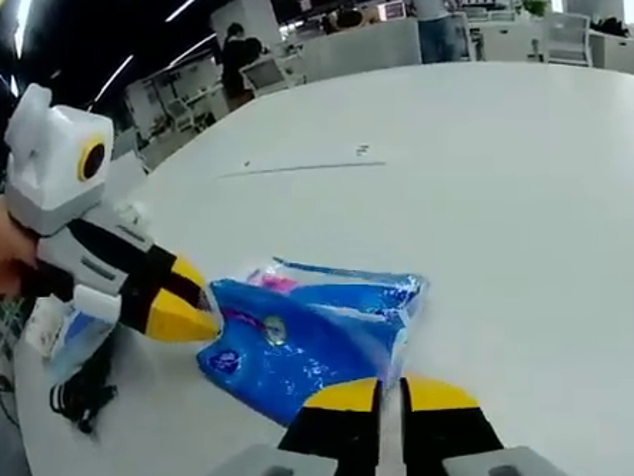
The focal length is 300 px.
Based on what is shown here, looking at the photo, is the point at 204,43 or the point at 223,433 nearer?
the point at 223,433

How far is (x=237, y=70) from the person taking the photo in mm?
2901

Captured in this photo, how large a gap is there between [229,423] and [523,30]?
3.133 meters

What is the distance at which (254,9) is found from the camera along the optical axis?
417.1cm

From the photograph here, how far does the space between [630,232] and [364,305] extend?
206mm

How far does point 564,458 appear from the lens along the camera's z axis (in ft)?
0.230

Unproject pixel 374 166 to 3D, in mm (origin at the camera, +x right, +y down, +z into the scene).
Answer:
(61, -78, 315)

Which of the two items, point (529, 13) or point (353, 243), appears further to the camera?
point (529, 13)

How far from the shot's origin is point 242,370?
0.169 m

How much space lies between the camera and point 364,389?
9.3cm

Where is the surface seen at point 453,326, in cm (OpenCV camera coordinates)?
(7.4, 5.0, 14.9)

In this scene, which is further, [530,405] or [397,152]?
[397,152]

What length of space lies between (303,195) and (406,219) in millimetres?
127

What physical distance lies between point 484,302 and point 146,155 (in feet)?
17.461

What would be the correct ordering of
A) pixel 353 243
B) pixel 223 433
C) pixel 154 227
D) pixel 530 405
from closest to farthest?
1. pixel 530 405
2. pixel 223 433
3. pixel 353 243
4. pixel 154 227

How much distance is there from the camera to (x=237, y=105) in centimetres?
338.7

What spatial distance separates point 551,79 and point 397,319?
626mm

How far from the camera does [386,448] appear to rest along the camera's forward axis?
0.114m

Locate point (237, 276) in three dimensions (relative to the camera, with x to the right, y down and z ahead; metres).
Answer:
(-0.069, 0.032, 0.254)

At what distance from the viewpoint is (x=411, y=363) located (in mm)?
143

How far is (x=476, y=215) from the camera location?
0.676 feet

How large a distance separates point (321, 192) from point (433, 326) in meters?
0.194

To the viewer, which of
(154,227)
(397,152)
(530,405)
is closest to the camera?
(530,405)
